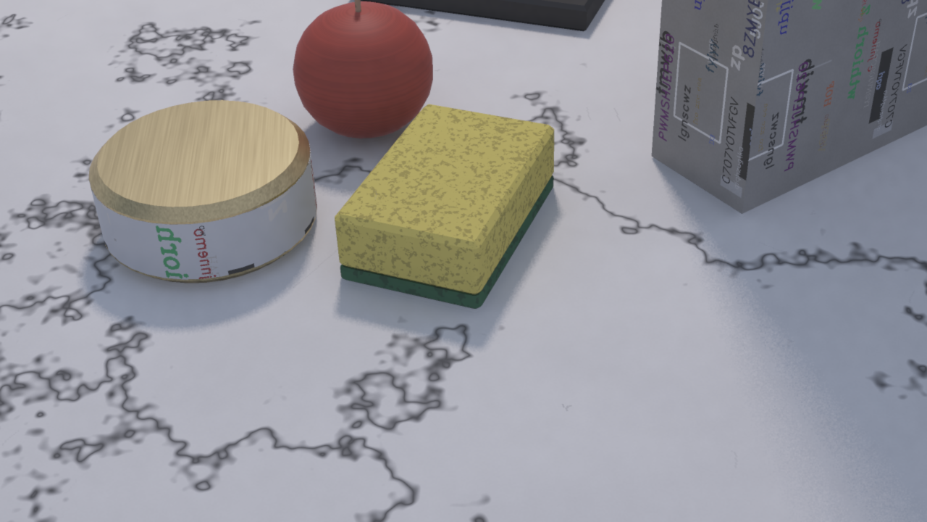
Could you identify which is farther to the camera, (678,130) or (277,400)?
(678,130)

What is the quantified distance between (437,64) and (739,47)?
0.184 m

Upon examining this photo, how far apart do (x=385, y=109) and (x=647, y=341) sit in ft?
0.521

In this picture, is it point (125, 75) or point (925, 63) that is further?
point (125, 75)

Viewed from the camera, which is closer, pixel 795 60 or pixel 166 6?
pixel 795 60

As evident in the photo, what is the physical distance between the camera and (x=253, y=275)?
48.4cm

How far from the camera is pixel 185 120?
510 mm

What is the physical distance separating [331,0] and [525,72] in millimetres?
131

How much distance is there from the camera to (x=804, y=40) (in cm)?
47.3

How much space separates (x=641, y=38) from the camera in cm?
62.8

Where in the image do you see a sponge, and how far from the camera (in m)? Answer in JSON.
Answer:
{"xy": [447, 205], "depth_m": 0.465}

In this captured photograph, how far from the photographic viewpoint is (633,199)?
1.696 ft

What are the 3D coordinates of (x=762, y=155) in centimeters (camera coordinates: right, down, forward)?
(11.6, -4.1, 49.4)

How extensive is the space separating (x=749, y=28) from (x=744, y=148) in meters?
0.049

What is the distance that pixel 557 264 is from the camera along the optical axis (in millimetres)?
484

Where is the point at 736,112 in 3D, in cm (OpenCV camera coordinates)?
(10.4, -5.6, 48.6)

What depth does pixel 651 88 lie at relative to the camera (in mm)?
589

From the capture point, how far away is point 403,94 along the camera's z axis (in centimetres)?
53.3
